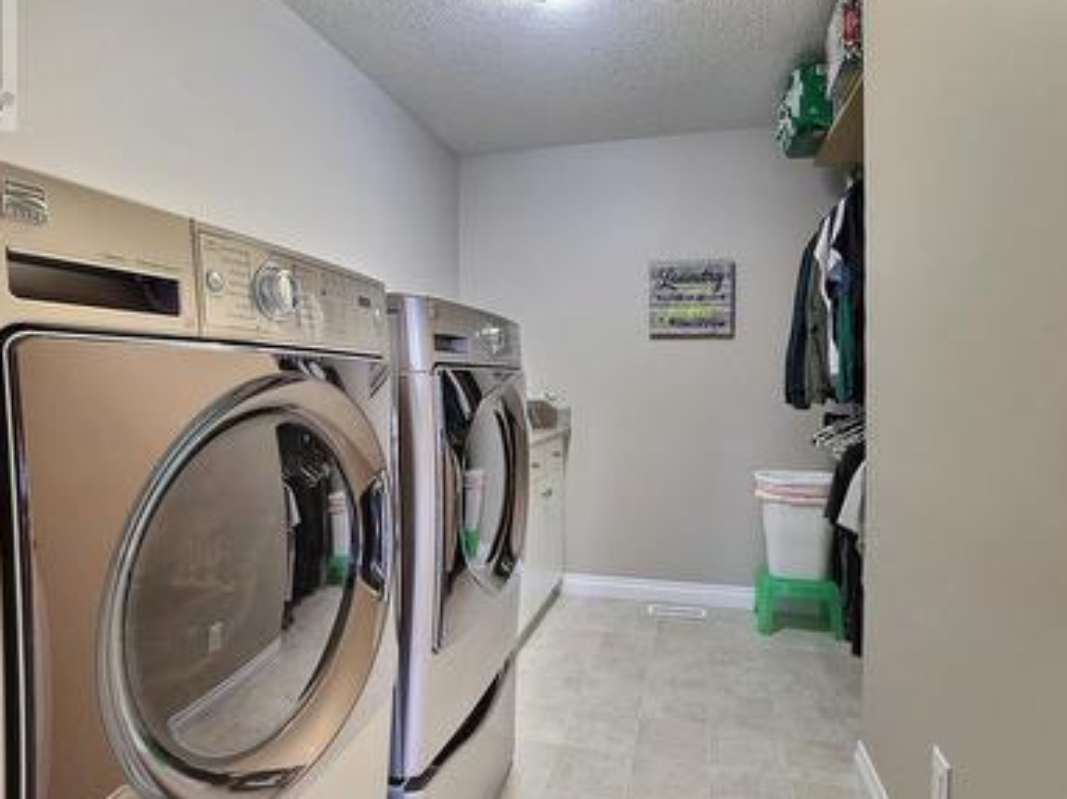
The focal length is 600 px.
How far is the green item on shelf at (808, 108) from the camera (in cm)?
221.1
